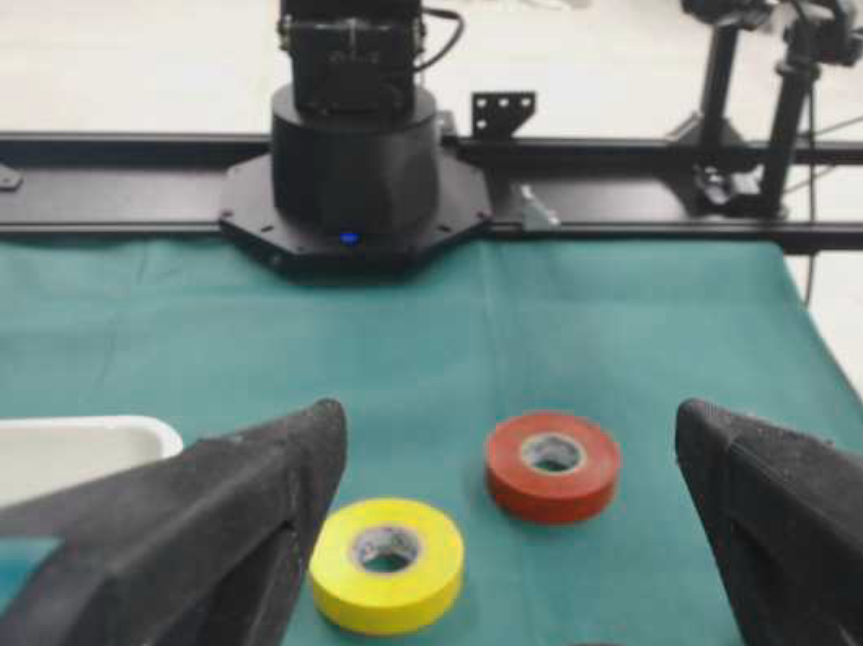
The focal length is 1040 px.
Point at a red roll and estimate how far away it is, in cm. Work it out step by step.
Pixel: (552, 464)
Opposite edges: (486, 468), (619, 468)
Span in pixels = 619 - 486 = 133 px
Real span ≈ 7.3 cm
Distance from the camera = focal length × real span / span in pixels = 1040 × 7.3 / 133 = 57.1 cm
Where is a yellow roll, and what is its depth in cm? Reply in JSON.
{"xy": [364, 601], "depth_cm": 47.7}
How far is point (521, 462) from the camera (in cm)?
57.0
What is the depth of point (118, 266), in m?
0.748
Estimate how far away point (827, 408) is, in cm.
65.8
